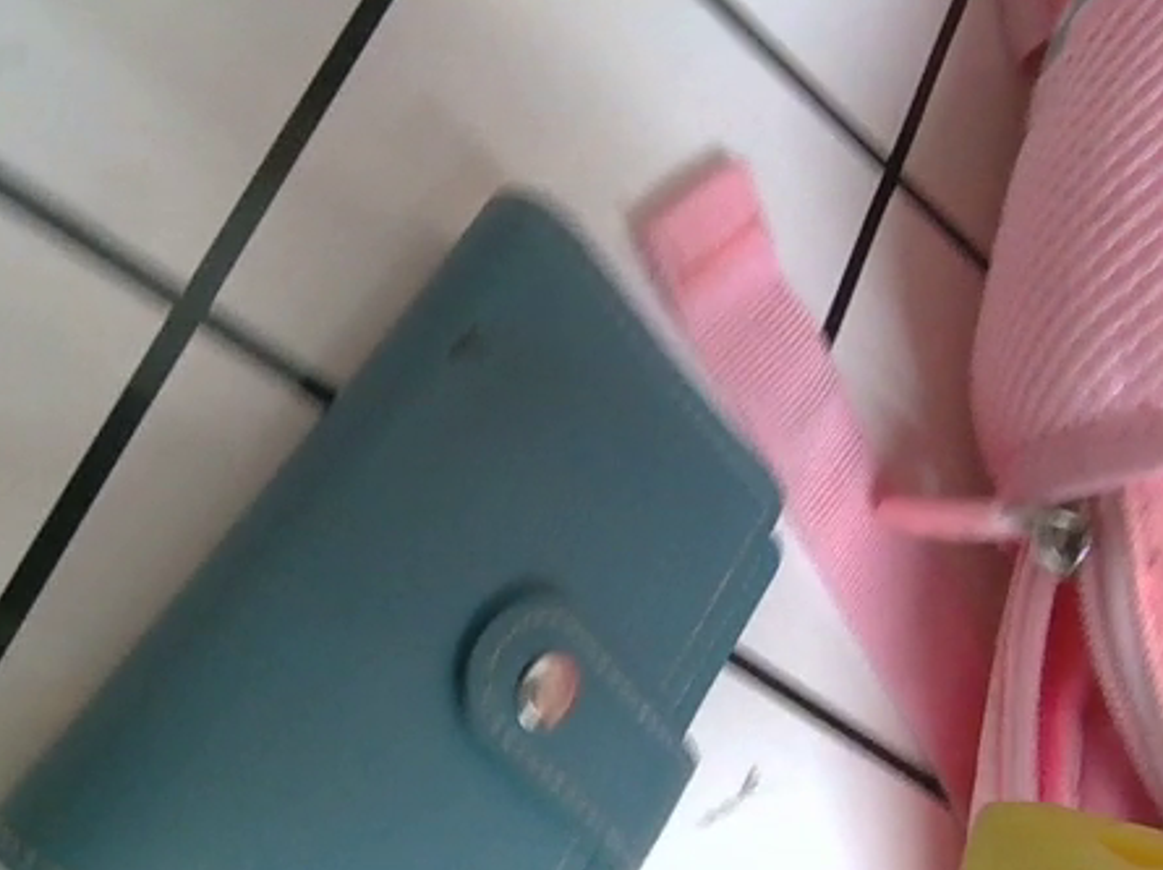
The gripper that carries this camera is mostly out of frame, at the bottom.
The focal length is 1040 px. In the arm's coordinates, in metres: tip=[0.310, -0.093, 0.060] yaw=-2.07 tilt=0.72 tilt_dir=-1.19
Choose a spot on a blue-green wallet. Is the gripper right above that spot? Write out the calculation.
Blue-green wallet: pixel (393, 811)
Spot straight below the gripper: (310, 774)
Offset right in the image ≈ 0.012 m
Offset up in the image ≈ -0.005 m
Image right, in the arm's axes = (cos(yaw), sin(yaw)) = (cos(-2.07), sin(-2.07)) = (-0.479, -0.878)
Image up, in the arm's axes = (-sin(yaw), cos(yaw)) = (0.878, -0.479)
Move = offset right * image right + offset up * image up = 0.012 * (-0.479, -0.878) + (-0.005) * (0.878, -0.479) = (-0.010, -0.008) m
Target = tip + move = (0.310, -0.093) + (-0.010, -0.008) = (0.300, -0.101) m
Distance to move = sqrt((-0.010)^2 + (-0.008)^2) = 0.013 m
Lined up (within 0.02 m)? 0.013 < 0.02, so yes
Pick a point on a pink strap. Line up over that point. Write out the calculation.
Pink strap: pixel (759, 335)
Spot straight below the gripper: (310, 774)
Offset right in the image ≈ 0.087 m
Offset up in the image ≈ 0.064 m
Image right, in the arm's axes = (cos(yaw), sin(yaw)) = (cos(-2.07), sin(-2.07)) = (-0.479, -0.878)
Image up, in the arm's axes = (-sin(yaw), cos(yaw)) = (0.878, -0.479)
Move = offset right * image right + offset up * image up = 0.087 * (-0.479, -0.878) + 0.064 * (0.878, -0.479) = (0.015, -0.107) m
Target = tip + move = (0.310, -0.093) + (0.015, -0.107) = (0.325, -0.200) m
Distance to move = sqrt(0.015^2 + (-0.107)^2) = 0.108 m
Lined up to begin with (within 0.02 m)? 0.108 >= 0.02, so no
